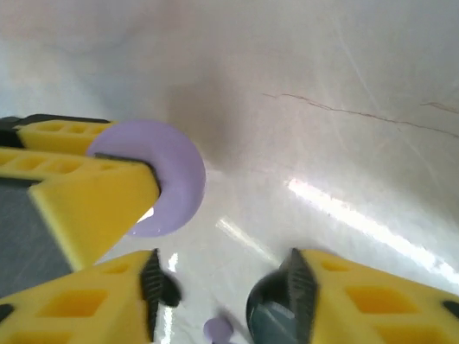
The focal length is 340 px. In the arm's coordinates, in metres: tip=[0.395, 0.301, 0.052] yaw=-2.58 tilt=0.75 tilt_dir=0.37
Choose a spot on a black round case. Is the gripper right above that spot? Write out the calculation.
Black round case: pixel (268, 313)
Going straight down, the gripper lands at: (310, 201)
Error right in the picture ≈ -0.004 m
Error up in the picture ≈ -0.041 m
Picture right, in the arm's axes = (cos(yaw), sin(yaw)) = (cos(-2.58), sin(-2.58)) = (-0.846, -0.533)
Picture up, in the arm's axes = (-sin(yaw), cos(yaw)) = (0.533, -0.846)
Move = error right × picture right + error up × picture up = -0.004 × (-0.846, -0.533) + (-0.041) × (0.533, -0.846) = (-0.018, 0.037) m
Goal = tip + move = (0.395, 0.301) + (-0.018, 0.037) = (0.377, 0.338) m
Length of the move = √((-0.018)² + 0.037²) = 0.041 m
Lined up (within 0.02 m)? 0.041 ≥ 0.02, so no
